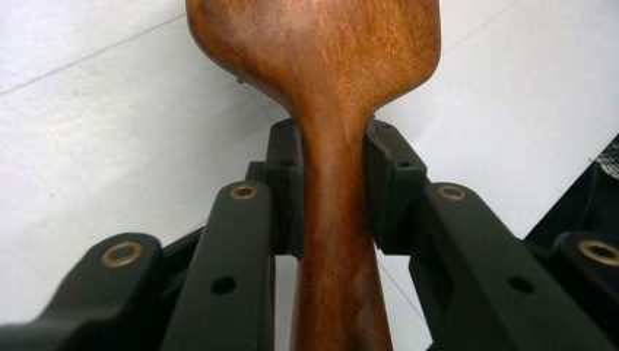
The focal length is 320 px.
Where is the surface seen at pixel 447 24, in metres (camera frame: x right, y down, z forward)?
(0.086, -0.095, 0.196)

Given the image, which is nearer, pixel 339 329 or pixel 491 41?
pixel 339 329

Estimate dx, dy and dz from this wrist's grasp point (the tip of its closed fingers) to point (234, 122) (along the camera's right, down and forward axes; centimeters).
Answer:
(-4.1, -2.1, 4.5)

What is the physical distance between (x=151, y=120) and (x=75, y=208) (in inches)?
1.87

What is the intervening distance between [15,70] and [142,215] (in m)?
0.084

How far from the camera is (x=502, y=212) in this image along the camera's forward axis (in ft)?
0.565

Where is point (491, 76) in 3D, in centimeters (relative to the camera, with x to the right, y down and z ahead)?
(11.2, -6.1, 19.4)

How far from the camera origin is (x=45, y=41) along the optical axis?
142mm

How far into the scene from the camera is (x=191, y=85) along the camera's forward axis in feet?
0.499

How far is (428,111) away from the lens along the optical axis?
0.582 feet

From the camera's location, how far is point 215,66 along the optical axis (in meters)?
0.157

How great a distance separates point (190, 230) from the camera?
0.446 feet

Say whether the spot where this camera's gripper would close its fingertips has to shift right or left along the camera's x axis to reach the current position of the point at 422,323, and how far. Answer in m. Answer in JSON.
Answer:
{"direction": "right", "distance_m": 0.048}

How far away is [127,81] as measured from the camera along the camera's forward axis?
0.479 ft

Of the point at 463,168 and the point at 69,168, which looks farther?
the point at 463,168

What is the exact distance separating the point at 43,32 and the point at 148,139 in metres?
0.069

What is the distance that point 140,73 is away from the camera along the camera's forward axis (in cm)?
14.8

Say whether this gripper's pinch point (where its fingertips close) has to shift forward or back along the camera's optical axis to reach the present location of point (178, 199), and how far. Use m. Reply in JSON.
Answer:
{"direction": "forward", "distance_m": 0.030}

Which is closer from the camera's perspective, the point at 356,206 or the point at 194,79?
the point at 356,206

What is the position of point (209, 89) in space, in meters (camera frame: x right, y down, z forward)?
(-0.049, -0.042, 0.153)

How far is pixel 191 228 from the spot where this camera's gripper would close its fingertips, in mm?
68

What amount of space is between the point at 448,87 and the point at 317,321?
0.520 ft

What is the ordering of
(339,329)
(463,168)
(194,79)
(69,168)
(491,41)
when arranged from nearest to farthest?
1. (339,329)
2. (69,168)
3. (194,79)
4. (463,168)
5. (491,41)

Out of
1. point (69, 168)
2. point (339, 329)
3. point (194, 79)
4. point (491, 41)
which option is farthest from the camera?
point (491, 41)

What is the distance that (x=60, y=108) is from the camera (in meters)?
0.137

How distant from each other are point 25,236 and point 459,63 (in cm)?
23.1

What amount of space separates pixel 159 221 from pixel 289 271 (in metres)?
0.059
